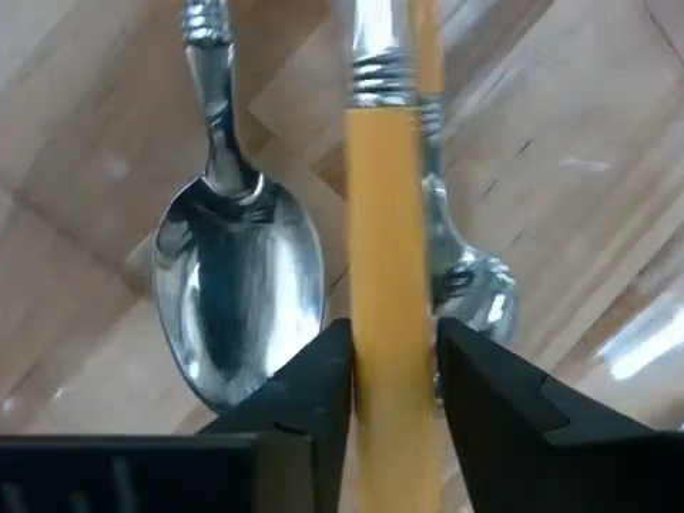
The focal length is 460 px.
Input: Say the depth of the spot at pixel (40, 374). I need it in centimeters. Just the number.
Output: 12.7
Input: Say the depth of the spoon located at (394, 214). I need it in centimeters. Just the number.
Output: 9.2
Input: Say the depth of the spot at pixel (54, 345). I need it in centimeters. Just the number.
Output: 12.6
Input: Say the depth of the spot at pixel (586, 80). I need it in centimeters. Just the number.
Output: 14.1
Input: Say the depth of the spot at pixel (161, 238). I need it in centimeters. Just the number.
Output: 12.1
